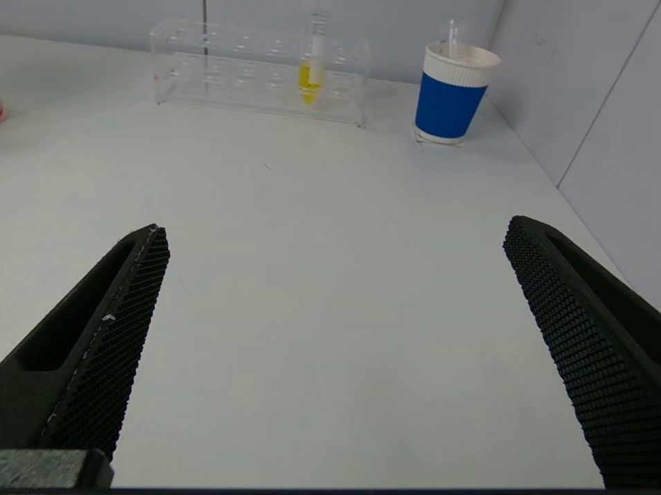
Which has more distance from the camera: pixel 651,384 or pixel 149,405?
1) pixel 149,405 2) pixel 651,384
1)
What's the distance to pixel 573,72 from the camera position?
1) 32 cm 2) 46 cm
2)
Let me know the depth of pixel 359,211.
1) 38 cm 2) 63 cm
1)
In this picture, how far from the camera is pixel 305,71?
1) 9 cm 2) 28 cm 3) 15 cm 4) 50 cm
4)
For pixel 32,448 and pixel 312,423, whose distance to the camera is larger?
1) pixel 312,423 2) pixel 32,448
1)
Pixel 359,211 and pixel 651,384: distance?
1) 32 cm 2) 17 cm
1)
